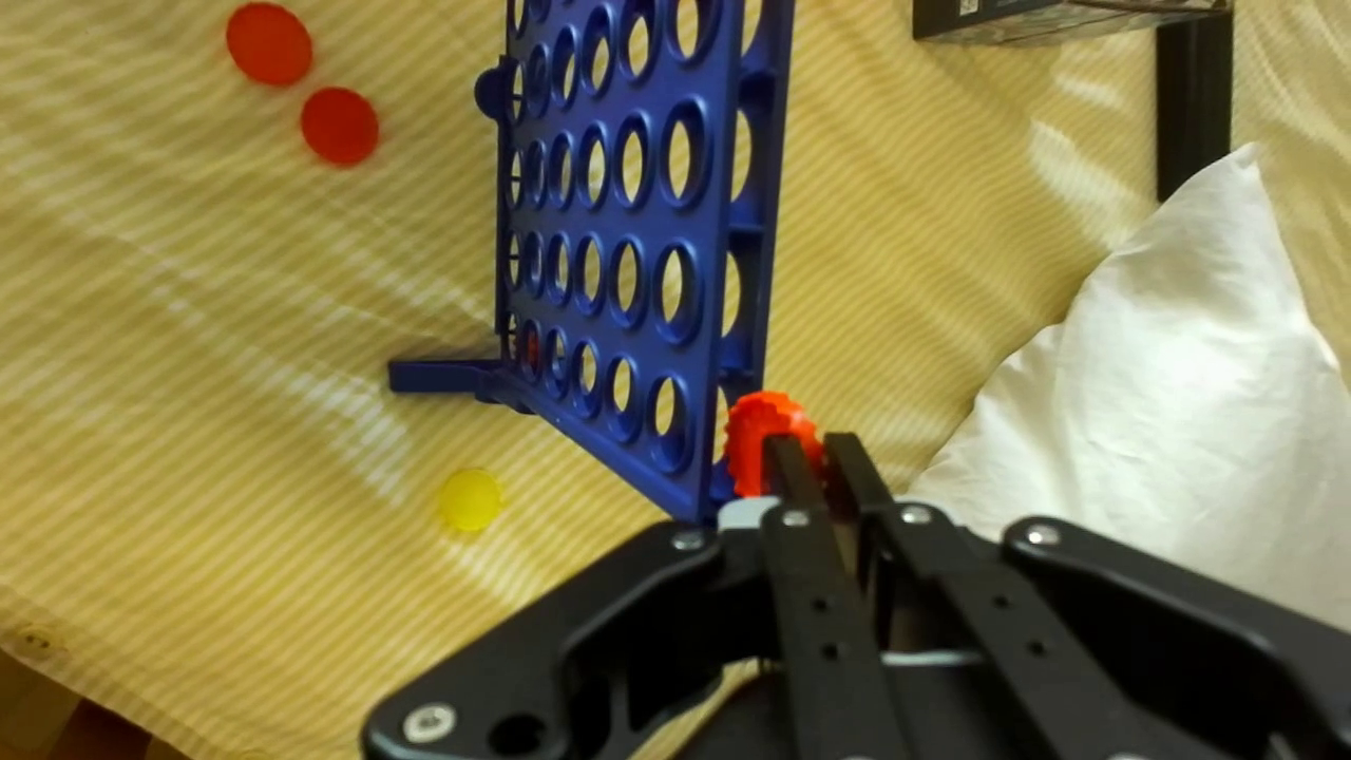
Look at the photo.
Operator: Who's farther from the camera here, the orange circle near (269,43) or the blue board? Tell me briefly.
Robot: Looks like the orange circle.
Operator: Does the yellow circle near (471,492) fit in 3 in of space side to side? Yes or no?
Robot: yes
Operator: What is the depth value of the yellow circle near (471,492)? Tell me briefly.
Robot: It's roughly 15.7 in from the lens.
